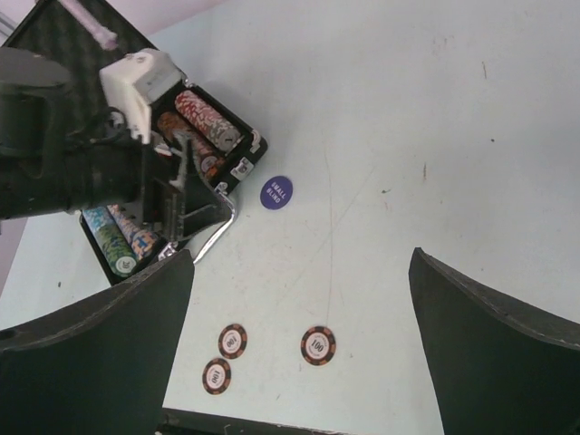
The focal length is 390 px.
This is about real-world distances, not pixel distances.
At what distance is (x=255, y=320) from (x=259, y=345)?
1.18 inches

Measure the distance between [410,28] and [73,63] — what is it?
473 millimetres

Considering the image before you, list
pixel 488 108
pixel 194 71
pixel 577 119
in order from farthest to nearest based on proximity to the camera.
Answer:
pixel 194 71, pixel 488 108, pixel 577 119

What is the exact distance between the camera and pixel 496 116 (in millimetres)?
411

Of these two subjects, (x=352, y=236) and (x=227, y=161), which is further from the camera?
(x=227, y=161)

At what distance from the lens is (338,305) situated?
0.420 m

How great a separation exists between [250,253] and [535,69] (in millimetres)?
388

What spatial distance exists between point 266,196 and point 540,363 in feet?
1.521

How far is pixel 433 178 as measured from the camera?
42.0cm

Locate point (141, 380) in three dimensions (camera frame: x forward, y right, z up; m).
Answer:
(0.103, -0.039, -0.043)

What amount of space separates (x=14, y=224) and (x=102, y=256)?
0.419 m

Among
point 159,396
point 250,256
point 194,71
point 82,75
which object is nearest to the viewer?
point 159,396

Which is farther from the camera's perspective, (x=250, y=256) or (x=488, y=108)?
(x=250, y=256)

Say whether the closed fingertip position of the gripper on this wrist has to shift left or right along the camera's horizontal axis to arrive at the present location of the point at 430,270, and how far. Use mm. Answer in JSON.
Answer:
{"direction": "right", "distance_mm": 42}

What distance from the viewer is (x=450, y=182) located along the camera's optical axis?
0.409 meters

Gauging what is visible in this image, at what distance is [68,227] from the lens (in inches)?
28.45

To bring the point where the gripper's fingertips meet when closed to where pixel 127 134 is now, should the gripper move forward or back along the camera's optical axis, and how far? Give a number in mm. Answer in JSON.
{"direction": "forward", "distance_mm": 190}

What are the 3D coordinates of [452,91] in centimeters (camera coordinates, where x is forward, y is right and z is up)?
(44.7, 19.0, 14.6)

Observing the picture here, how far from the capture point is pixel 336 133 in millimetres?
507

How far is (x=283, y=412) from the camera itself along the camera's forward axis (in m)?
0.408

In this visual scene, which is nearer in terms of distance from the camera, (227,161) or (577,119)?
(577,119)

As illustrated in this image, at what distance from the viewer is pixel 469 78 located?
44.2 centimetres

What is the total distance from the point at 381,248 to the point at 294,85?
0.291 m

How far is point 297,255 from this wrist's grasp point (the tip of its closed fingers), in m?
0.320

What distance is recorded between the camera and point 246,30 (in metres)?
0.682

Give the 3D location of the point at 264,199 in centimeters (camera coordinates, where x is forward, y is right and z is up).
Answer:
(52.1, -3.4, 2.3)

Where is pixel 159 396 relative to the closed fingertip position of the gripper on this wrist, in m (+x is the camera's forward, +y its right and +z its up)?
(-0.032, -0.042, -0.037)
